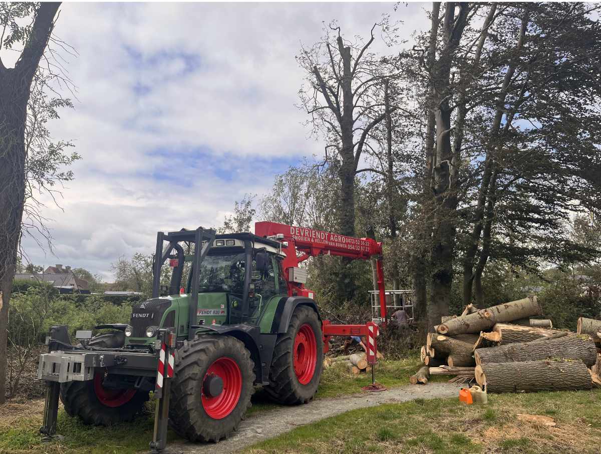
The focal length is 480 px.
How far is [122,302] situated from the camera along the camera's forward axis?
18.0 meters

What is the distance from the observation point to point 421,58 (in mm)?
13953

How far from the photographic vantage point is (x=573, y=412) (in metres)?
6.80

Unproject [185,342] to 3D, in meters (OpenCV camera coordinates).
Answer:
(-1.35, 1.36, 5.62)

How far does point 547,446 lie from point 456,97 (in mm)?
10974

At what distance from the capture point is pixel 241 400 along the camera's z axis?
6082mm

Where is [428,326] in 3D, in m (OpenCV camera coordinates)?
(3.77, 2.94, 14.07)

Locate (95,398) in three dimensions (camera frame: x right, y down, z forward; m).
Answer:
(-2.65, 2.21, 6.16)

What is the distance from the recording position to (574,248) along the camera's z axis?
14359 mm

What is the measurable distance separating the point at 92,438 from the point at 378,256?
9.17 m

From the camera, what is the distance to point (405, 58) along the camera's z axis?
1439cm

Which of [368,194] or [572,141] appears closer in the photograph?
[572,141]

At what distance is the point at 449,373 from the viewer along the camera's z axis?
1018 centimetres

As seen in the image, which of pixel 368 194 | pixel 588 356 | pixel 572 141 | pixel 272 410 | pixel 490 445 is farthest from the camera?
pixel 368 194

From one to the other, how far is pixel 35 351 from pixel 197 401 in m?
6.03

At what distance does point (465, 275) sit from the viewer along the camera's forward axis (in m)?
16.2

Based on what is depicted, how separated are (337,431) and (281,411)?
4.78 ft

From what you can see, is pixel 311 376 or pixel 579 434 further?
pixel 311 376

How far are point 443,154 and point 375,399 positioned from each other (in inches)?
364

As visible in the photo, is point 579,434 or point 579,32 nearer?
point 579,434

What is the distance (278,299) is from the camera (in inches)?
310

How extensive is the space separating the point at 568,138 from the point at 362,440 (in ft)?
34.3

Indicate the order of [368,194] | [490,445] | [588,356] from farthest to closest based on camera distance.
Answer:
[368,194]
[588,356]
[490,445]
